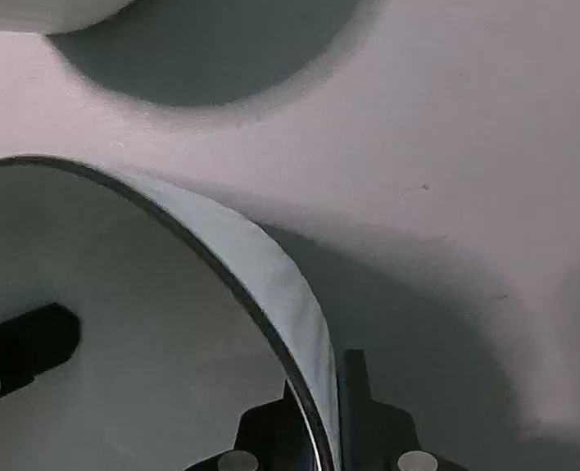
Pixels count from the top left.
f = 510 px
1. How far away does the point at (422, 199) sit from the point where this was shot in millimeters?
152 millimetres
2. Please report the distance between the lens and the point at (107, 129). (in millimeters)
179 millimetres
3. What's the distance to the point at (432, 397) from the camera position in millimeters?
153 millimetres
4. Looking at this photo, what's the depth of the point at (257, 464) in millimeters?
78 millimetres
